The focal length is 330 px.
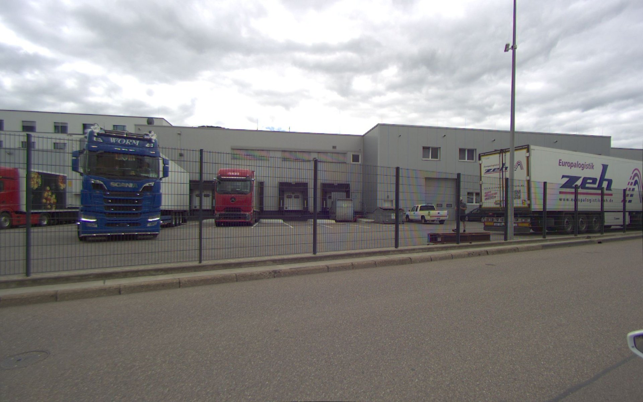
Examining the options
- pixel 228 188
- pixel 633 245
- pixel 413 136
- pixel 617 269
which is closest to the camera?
pixel 617 269

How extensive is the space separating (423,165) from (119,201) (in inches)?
1197

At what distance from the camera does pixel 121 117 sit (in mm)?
63650

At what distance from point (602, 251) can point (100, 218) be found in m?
16.3

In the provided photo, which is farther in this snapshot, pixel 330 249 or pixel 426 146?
pixel 426 146

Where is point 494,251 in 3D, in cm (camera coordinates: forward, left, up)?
(1007, -522, -139)

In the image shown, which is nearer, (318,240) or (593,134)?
(318,240)

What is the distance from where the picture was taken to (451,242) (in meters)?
9.79

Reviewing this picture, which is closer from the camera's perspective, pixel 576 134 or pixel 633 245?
pixel 633 245

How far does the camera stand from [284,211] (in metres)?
39.1

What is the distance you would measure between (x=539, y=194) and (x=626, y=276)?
30.7 ft

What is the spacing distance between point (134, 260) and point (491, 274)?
7.39 m

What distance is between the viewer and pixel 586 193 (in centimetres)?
1447

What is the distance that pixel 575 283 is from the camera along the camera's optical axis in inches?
244

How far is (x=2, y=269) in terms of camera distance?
5756 millimetres

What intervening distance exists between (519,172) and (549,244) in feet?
14.7

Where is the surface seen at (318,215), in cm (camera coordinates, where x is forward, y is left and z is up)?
(3959, 61, -139)

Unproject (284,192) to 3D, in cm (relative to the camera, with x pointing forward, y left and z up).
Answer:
(3928, 471, 129)

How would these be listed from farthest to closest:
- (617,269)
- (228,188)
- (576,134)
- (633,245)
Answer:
(576,134) → (228,188) → (633,245) → (617,269)

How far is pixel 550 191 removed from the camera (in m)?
15.7

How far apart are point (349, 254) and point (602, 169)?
1803 cm

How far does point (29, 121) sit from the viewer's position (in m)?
61.1

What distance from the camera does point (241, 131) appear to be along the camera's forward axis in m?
38.3
